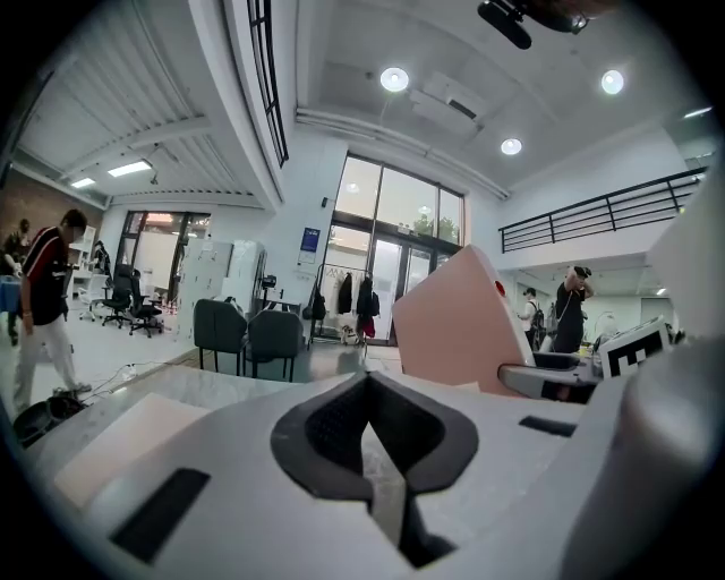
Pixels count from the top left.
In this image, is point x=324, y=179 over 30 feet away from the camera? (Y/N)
N
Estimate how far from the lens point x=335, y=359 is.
About 8.3 feet.
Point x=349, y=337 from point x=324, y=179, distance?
Close to 10.5 feet.
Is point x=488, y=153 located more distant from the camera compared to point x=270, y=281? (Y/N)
Y
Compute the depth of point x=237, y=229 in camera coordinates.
That's 8.9 feet.
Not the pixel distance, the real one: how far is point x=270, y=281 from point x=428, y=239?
Roughly 11.7 feet in a straight line.
